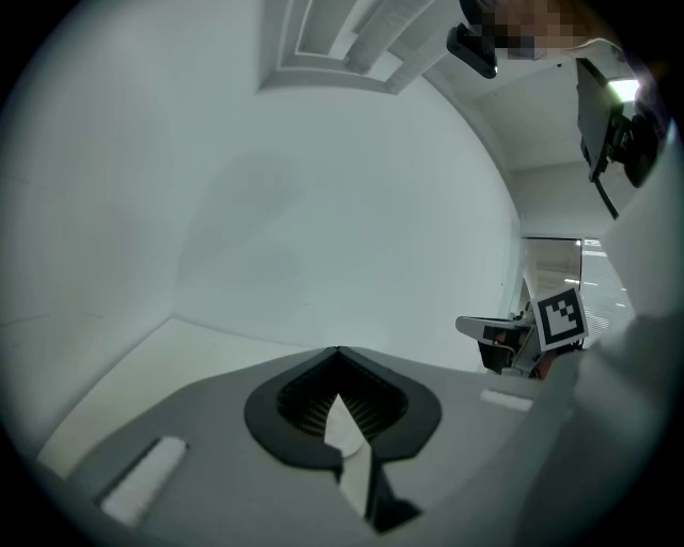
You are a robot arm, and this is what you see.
Checking the surface at 207,277 against the surface at 397,301, the one with less depth is the surface at 207,277.
Taking depth into account, the surface at 200,294 and the surface at 426,294 are 88.8cm apart.
Of the two, the surface at 197,332 and the surface at 463,245, the farther is the surface at 463,245.
